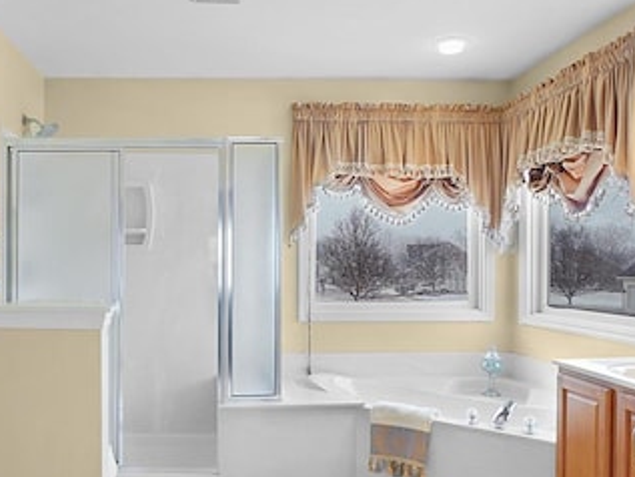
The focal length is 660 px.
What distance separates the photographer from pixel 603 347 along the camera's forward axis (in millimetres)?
3708

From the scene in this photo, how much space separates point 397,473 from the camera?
349cm

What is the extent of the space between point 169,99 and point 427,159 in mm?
1770

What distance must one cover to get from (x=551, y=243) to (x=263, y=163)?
6.38 feet

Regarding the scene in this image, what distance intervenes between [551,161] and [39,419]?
3070 millimetres

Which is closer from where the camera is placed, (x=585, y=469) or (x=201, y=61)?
(x=585, y=469)

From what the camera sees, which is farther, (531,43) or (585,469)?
(531,43)

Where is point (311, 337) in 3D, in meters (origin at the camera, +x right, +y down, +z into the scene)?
(-0.05, 0.68, 4.52)

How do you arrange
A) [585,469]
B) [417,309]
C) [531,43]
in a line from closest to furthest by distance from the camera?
[585,469] → [531,43] → [417,309]

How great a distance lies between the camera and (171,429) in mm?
4175

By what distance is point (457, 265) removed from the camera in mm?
4790

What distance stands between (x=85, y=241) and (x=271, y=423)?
146 cm

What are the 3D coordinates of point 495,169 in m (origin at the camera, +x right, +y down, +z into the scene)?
(1.16, -0.45, 4.63)

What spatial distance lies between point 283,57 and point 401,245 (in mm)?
1560

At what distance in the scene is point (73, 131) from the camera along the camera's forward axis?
4.29 meters

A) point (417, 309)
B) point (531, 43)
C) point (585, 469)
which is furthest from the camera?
point (417, 309)

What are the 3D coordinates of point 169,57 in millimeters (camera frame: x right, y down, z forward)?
(-902, -1088, 3937)

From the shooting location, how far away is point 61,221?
142 inches

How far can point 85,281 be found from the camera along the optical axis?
3578mm

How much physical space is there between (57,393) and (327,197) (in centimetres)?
272

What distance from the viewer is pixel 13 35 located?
3.48m

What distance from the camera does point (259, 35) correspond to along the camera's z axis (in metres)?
3.62
